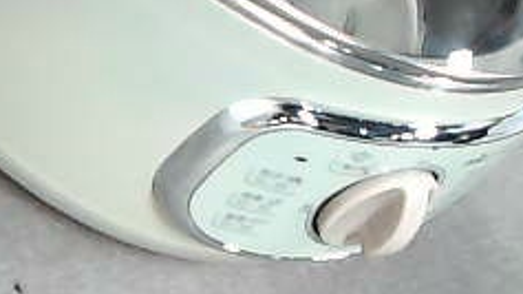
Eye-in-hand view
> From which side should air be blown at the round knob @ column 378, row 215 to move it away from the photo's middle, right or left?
left
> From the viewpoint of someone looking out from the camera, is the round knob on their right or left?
right
